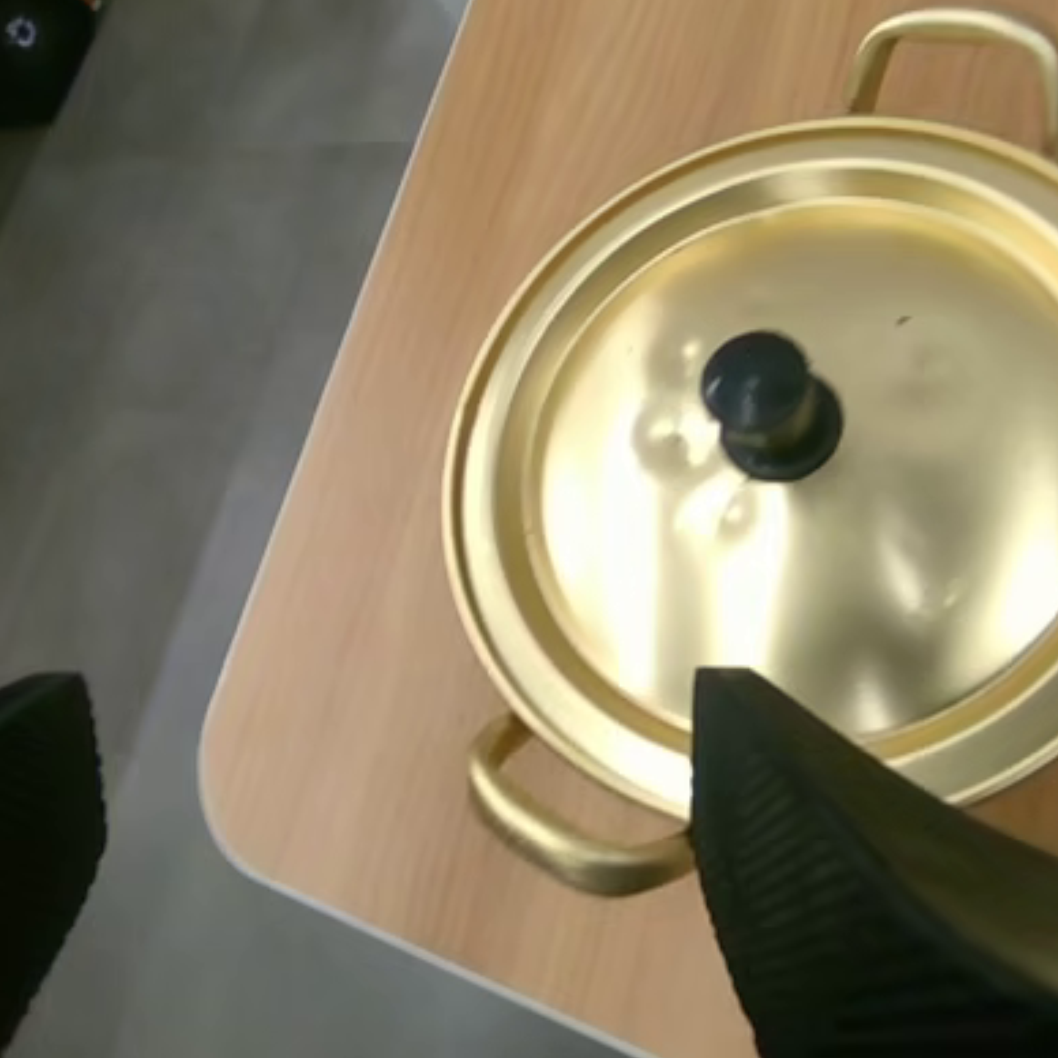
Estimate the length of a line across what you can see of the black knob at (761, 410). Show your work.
True size ~ 2.2 cm
Endpoints: (721, 430), (818, 382)
Apparent size = sqrt((818 - 721)**2 + (430 - 382)**2) = 108 px
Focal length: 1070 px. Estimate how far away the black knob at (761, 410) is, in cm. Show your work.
Distance = focal length * true size / apparent size = 1070 * 2.2 / 108 = 21.8 cm
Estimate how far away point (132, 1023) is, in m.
1.20
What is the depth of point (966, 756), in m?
0.20
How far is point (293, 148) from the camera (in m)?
1.65
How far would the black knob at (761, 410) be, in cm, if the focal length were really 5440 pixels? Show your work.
Distance = focal length * true size / apparent size = 5440 * 2.2 / 108 = 110.8 cm
